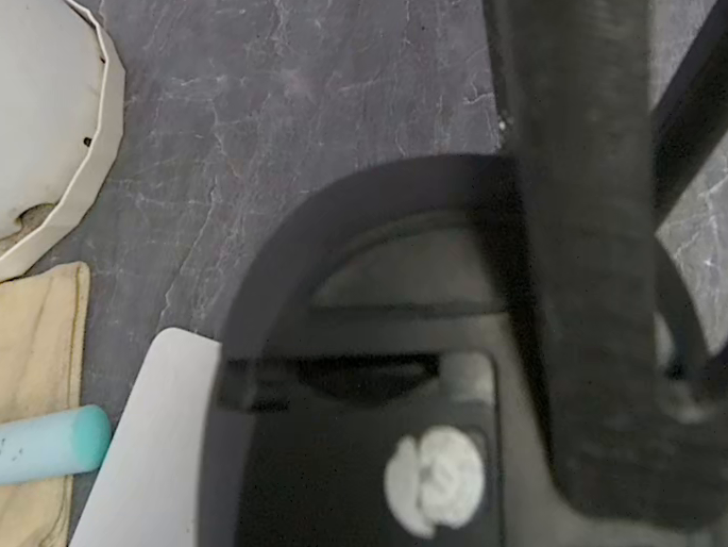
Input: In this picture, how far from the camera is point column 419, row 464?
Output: Roughly 0.071m
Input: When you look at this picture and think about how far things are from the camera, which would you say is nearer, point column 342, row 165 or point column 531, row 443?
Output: Point column 531, row 443
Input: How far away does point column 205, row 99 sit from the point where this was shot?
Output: Roughly 0.379m
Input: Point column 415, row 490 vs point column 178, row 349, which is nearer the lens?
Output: Point column 415, row 490
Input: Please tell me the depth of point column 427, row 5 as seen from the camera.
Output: Roughly 0.337m
